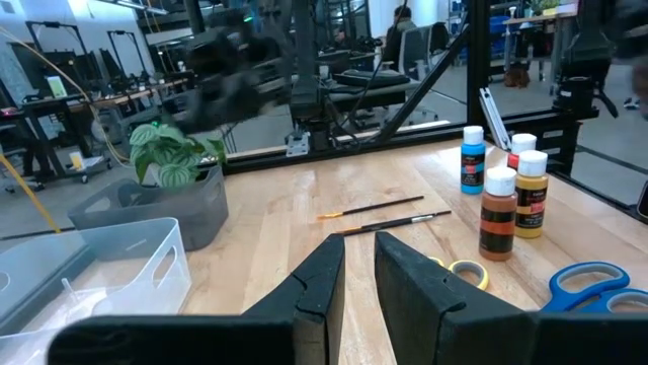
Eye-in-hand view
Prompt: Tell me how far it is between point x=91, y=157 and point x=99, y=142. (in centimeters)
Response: 20.1 cm

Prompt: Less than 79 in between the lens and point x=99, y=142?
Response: no

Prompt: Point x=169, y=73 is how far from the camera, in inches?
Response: 161.6 in

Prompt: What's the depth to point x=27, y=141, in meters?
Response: 3.386 m

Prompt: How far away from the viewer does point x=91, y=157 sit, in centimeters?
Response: 361.1 cm

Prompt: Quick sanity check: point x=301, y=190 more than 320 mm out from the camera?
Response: yes

